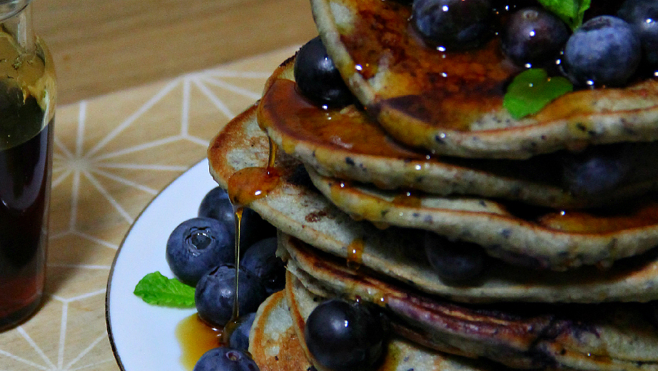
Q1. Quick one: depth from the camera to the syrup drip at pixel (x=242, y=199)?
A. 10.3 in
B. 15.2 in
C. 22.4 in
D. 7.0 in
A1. B.

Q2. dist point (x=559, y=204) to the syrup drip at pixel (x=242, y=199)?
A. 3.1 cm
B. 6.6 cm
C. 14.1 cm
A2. B.

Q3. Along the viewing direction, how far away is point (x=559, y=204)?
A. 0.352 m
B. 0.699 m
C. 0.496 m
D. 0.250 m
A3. A.

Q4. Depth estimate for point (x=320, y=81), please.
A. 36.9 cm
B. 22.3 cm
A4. A.

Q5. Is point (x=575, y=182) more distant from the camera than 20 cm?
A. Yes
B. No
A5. A.

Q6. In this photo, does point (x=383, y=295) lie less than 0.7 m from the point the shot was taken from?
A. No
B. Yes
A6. B.

